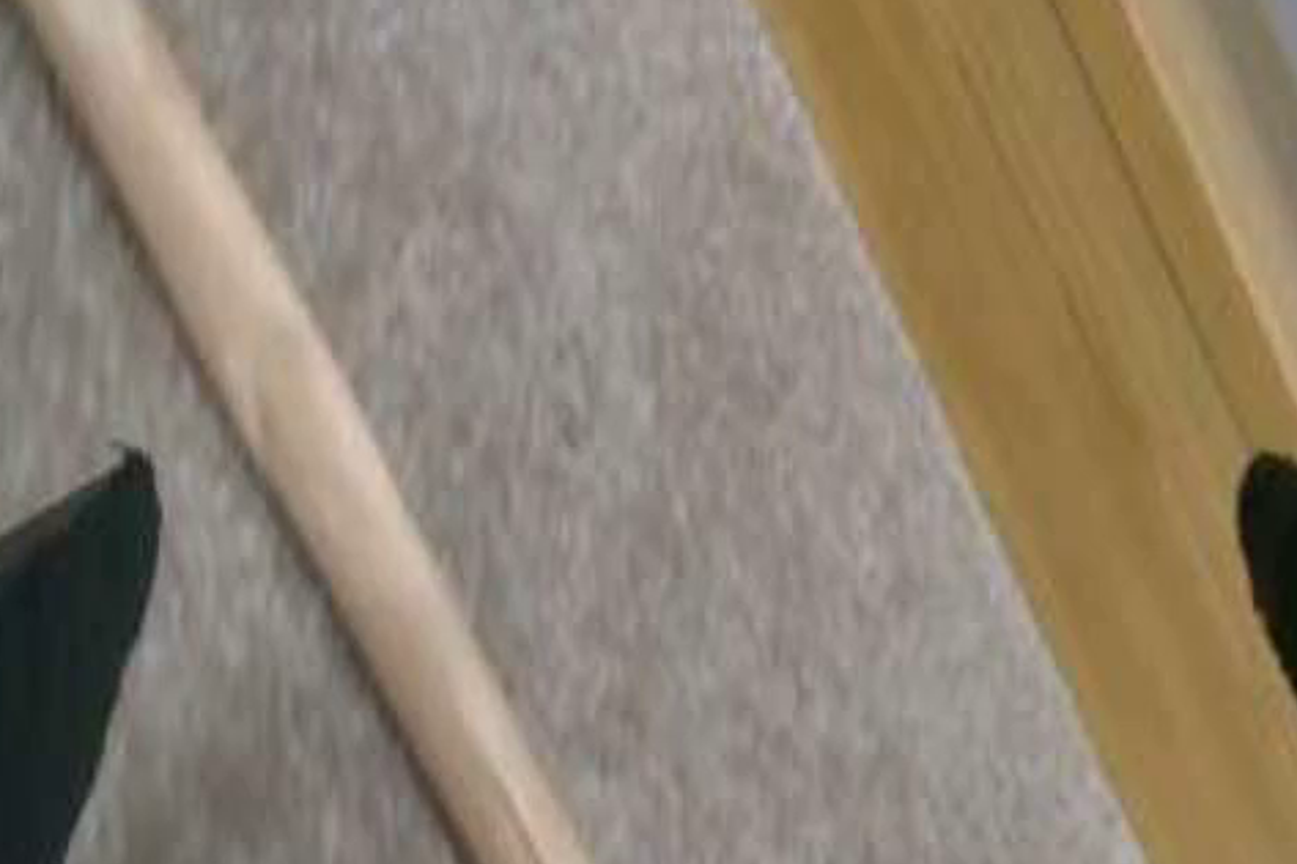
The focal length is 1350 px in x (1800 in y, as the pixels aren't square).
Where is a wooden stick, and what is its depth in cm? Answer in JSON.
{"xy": [234, 297], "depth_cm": 21.3}
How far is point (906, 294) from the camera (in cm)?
42.5
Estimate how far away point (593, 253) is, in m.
0.315
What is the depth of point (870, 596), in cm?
36.2
